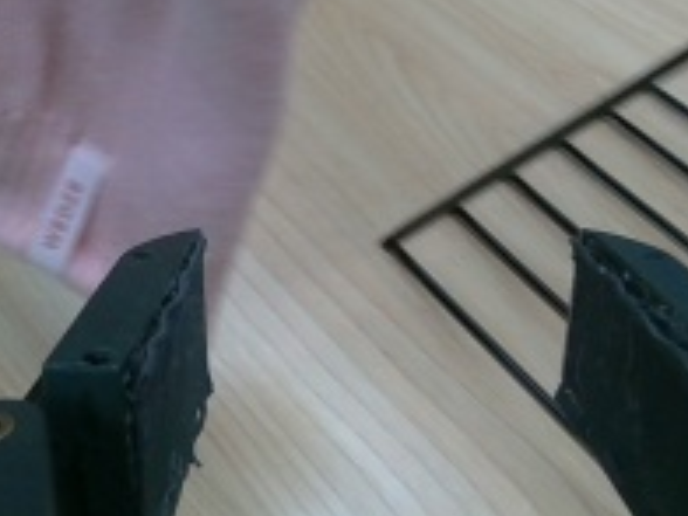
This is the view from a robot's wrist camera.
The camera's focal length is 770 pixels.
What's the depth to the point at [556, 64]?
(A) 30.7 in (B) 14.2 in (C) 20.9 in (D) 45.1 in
B
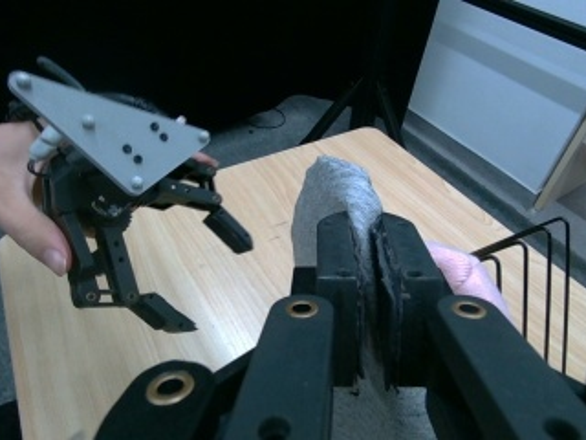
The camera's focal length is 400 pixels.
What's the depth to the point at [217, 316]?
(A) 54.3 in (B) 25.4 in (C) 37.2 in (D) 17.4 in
D
